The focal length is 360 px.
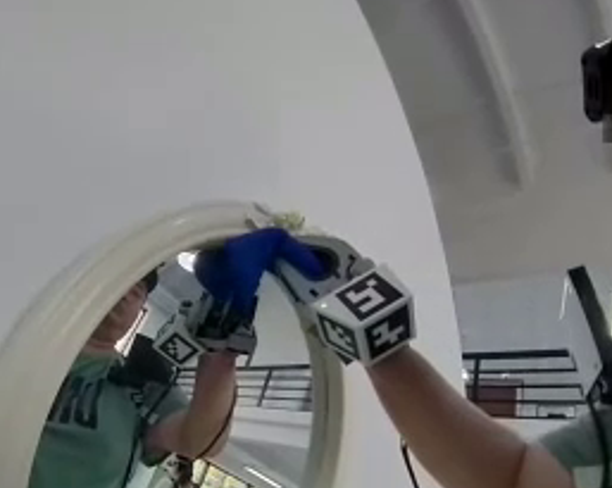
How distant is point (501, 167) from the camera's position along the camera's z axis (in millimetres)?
5044

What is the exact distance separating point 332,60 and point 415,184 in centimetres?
60.9

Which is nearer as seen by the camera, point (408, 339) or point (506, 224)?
point (408, 339)

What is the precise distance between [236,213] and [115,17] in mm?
303

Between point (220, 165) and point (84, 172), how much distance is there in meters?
0.203

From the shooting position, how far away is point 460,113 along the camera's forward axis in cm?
487.7

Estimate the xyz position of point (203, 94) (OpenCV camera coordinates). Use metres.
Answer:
(-0.137, -0.221, 0.506)

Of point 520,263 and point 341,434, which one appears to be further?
point 520,263

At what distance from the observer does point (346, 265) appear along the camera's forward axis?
0.448 meters

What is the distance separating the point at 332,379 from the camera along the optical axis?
1.930ft

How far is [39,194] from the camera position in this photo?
277 mm

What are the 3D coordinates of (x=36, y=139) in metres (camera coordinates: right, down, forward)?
(-0.246, -0.115, 0.286)

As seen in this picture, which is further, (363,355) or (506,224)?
(506,224)

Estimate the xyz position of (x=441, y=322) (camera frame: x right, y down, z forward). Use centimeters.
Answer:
(54.6, 29.1, 142.5)

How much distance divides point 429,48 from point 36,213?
17.404 feet

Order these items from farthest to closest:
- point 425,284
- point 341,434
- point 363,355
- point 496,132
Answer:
point 496,132 > point 425,284 > point 341,434 > point 363,355

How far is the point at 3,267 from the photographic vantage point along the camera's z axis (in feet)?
0.765

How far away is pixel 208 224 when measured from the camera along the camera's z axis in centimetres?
40.4

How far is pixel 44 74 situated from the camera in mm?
306

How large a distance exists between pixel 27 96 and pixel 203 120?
239mm

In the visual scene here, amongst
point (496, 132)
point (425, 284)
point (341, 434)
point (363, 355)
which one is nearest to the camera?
point (363, 355)

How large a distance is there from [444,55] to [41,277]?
537.4 centimetres

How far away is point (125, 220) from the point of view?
1.137 feet
